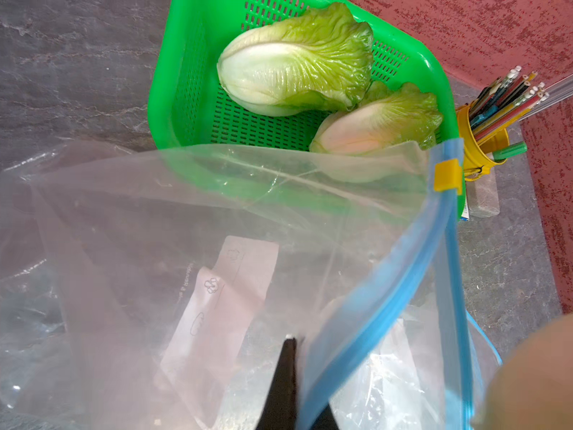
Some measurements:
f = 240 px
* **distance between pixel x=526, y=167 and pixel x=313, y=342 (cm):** 78.7
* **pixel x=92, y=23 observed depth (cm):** 28.8
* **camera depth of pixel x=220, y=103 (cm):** 31.7
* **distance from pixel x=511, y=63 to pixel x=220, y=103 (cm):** 67.3
